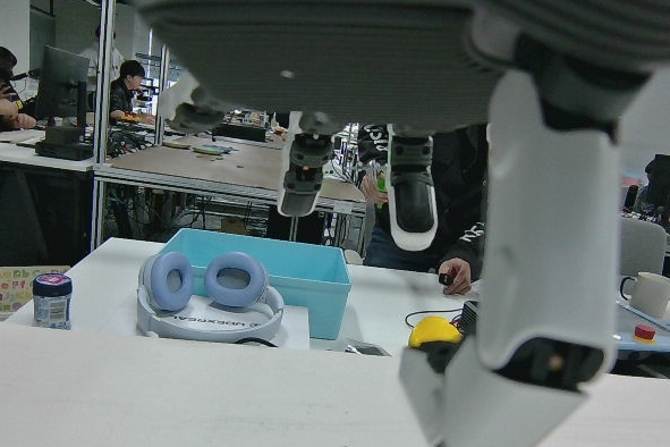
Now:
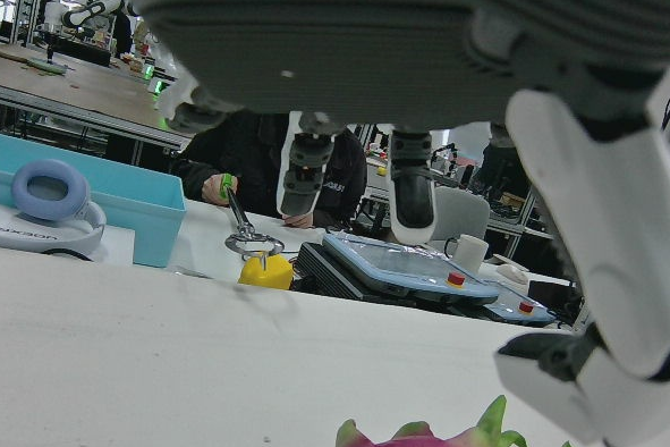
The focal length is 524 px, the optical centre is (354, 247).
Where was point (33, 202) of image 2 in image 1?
[223, 292]
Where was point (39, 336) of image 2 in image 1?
[243, 432]
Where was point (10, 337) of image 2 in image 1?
[220, 434]
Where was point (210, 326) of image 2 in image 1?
[390, 410]
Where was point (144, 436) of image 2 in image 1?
out of view
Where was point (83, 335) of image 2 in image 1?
[279, 428]
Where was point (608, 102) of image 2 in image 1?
on the gripper
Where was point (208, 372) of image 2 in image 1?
out of view
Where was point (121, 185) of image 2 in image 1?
[291, 262]
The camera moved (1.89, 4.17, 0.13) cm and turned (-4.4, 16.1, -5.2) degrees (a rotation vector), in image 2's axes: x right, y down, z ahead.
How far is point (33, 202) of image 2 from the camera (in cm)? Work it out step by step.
In image 1: (223, 292)
Lens distortion: small
Corrected for the turn = (223, 292) rotated by (4.4, -16.1, 5.2) degrees = (48, 234)
Disparity in y = 234 - 202 = 32 px
Pixels from centre = 234 - 247 = -13 px
Depth = (focal length · move down - pixels from centre · move ahead) / disparity = (524 · 4.17 - (-13) · 0.13) / 32 = (2185.08 - (-1.69)) / 32 = 2186.77 / 32 = 68.3 cm
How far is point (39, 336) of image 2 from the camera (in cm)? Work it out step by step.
In image 1: (243, 432)
Lens distortion: small
Corrected for the turn = (243, 432) rotated by (4.4, -16.1, 5.2) degrees = (63, 387)
Disparity in y = 387 - 336 = 51 px
Pixels from centre = 387 - 247 = 140 px
Depth = (focal length · move down - pixels from centre · move ahead) / disparity = (524 · 4.17 - 140 · 0.13) / 51 = (2185.08 - 18.2) / 51 = 2166.88 / 51 = 42.5 cm
